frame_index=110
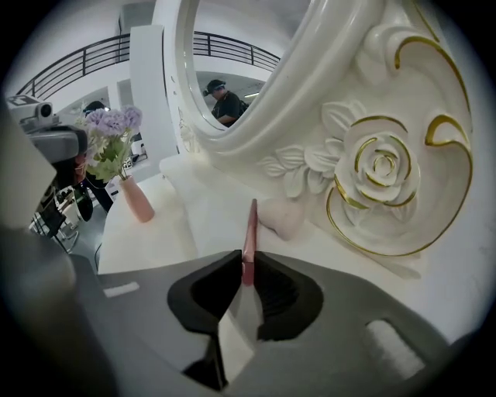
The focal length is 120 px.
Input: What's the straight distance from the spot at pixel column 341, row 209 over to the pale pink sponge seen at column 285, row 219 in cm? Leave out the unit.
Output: 5.7
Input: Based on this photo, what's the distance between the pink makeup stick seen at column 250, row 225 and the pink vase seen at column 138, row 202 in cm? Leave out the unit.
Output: 32.0
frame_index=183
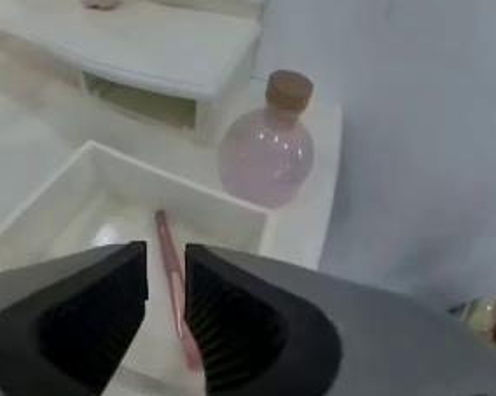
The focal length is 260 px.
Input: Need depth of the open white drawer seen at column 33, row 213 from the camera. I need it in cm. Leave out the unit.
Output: 15.1
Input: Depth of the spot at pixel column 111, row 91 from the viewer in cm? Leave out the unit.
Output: 27.2
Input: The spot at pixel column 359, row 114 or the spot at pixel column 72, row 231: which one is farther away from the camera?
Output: spot at pixel column 359, row 114
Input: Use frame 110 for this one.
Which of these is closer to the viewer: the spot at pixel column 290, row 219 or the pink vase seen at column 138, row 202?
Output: spot at pixel column 290, row 219
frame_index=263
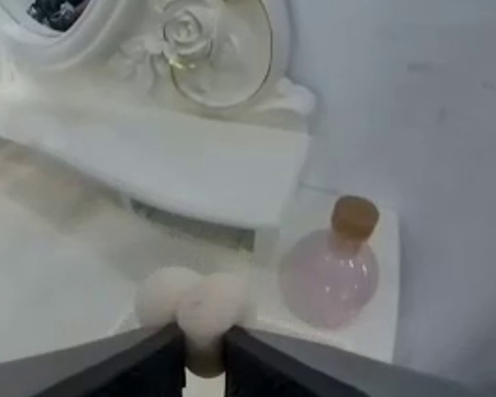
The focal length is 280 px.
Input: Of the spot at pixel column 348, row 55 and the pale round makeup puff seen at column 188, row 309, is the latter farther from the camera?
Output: no
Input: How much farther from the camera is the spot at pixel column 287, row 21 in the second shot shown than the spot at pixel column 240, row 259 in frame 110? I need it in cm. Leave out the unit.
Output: 15.0
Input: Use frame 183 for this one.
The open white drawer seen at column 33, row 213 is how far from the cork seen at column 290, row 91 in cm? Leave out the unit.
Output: 19.7
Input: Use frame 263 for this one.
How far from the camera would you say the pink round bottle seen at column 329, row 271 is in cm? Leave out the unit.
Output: 20.8
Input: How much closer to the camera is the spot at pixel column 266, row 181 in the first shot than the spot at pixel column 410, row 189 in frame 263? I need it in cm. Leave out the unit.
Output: 13.6
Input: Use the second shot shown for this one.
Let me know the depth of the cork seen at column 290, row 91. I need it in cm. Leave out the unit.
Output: 16.5
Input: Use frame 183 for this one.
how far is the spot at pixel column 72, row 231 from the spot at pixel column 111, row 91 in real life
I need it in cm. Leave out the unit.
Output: 18.1
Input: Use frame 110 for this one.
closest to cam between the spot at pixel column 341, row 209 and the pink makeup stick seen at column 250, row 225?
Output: spot at pixel column 341, row 209
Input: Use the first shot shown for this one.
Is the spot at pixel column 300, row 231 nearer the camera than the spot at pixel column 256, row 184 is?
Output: yes
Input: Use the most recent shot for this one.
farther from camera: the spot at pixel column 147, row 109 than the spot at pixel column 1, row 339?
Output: yes
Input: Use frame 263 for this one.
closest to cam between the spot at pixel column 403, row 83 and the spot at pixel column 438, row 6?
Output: spot at pixel column 438, row 6
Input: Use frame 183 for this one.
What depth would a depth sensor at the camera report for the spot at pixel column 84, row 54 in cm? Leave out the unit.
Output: 17.2
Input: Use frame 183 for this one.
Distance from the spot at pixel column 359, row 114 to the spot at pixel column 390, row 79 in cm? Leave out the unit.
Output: 5.7
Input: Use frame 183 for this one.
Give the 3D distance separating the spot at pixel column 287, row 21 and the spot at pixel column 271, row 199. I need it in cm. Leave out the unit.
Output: 18.7
